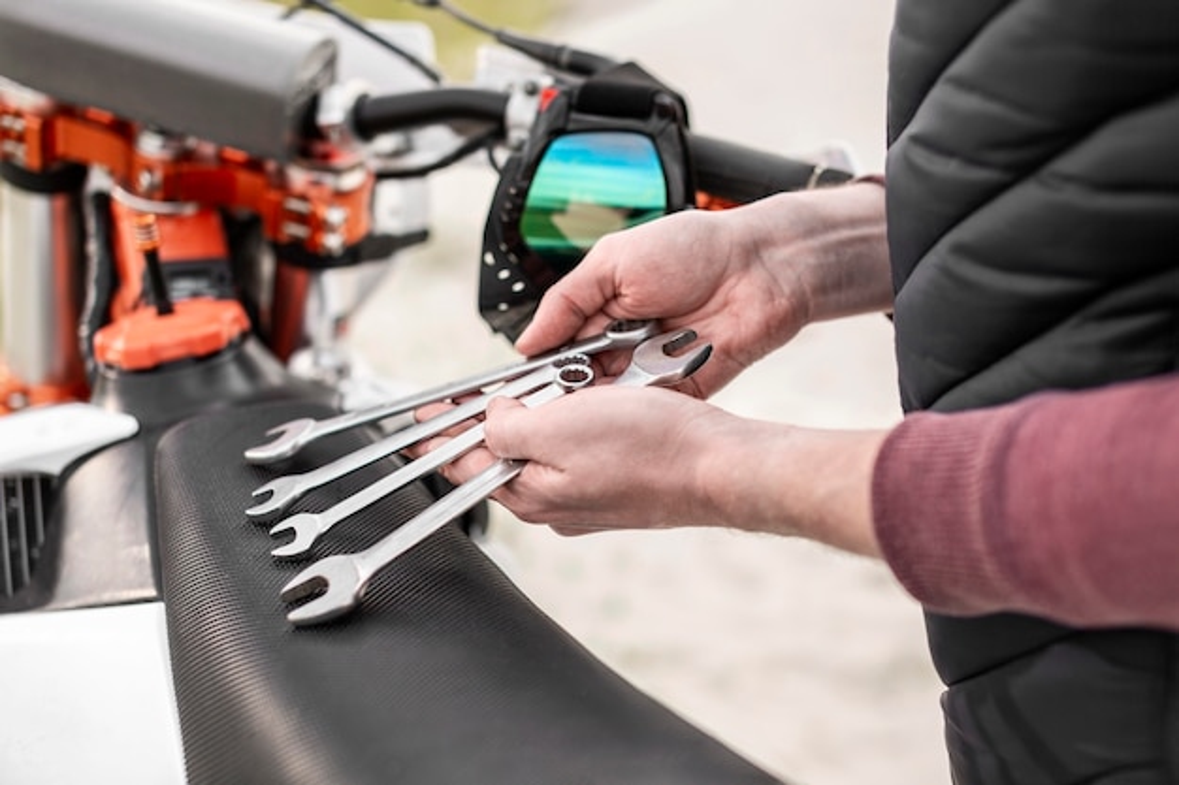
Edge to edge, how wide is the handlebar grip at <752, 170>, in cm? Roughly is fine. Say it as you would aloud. Three centimetres
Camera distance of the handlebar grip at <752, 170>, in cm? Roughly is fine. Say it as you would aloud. One hundred twenty-five centimetres
